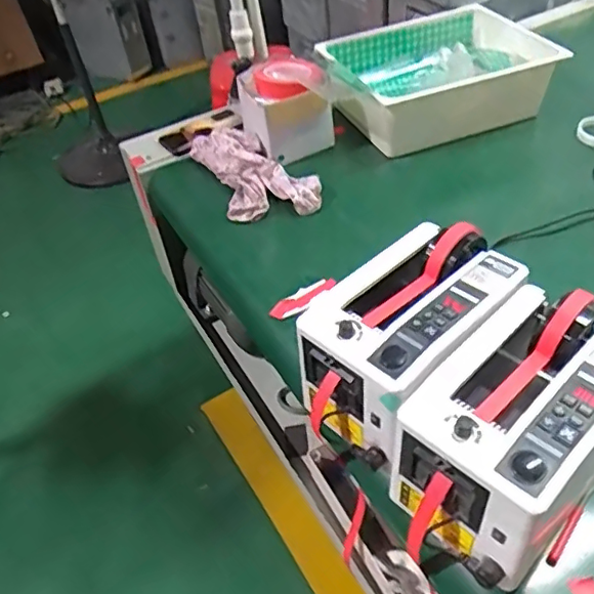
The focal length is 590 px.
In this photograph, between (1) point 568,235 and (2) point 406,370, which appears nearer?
(2) point 406,370

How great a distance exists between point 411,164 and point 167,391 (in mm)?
939

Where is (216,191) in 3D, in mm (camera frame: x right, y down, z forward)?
(-139, -183, 1018)

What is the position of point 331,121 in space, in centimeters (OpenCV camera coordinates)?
(6.1, -31.4, 105.5)

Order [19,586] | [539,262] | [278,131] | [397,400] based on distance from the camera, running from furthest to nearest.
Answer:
[19,586] > [278,131] > [539,262] > [397,400]

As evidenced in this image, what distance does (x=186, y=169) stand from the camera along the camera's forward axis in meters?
1.066

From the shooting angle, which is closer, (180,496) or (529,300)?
(529,300)

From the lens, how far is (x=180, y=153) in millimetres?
1062

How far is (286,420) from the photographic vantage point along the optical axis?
105.3 cm

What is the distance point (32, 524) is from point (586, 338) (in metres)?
1.283

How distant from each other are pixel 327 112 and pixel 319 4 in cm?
152.9

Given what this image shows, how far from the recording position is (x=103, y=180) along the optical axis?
240.5 centimetres

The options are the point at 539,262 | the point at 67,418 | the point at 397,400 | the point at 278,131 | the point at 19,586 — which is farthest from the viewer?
the point at 67,418

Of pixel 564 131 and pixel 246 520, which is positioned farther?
pixel 246 520

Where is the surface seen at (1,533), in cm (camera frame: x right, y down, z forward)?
(-67.8, 54.2, 135.4)

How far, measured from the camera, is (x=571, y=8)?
143.6 cm

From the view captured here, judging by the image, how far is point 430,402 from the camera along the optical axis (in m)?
0.491

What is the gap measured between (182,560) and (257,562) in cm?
17.2

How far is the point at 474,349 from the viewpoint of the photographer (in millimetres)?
528

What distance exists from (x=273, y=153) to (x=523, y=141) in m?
0.441

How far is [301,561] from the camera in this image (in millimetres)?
1365

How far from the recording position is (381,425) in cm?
55.1

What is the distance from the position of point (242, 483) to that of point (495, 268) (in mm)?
995
